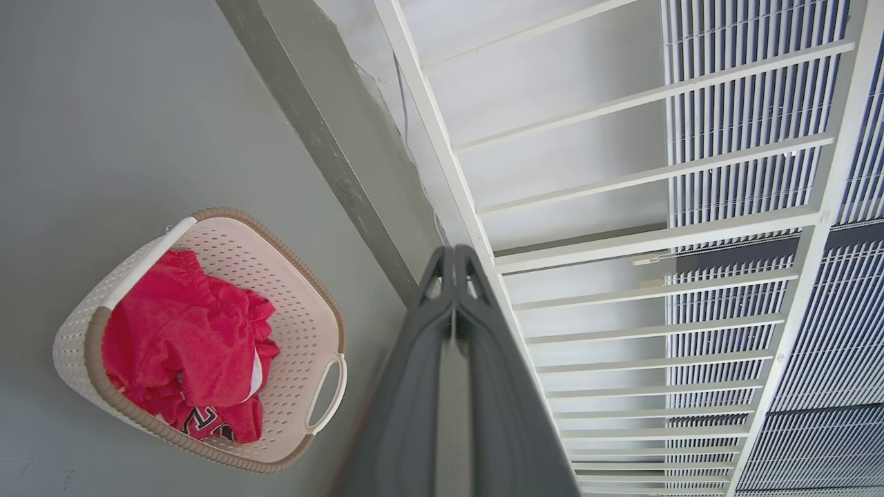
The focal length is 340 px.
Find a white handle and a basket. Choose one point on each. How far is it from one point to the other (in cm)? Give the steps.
White handle: at (311, 430), depth ≈ 41.0 cm
Basket: at (244, 256), depth ≈ 43.1 cm
Offset across the image ≈ 23.4 cm
Depth offset = 43.1 − 41.0 = 2.1 cm
Straight-line distance = √(offset across the image² + depth offset²) = √(23.4² + 2.1²) = 23.5 cm
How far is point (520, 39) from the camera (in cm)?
60.8
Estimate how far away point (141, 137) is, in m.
0.420
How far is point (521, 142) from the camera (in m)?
1.005
